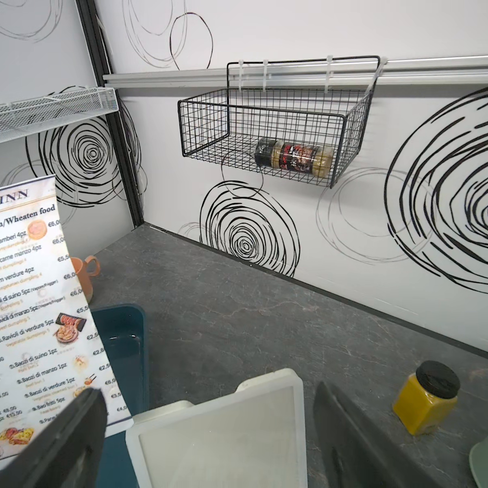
fingertips—the jar at (427, 399) distance, in centimetres? 40.8 cm
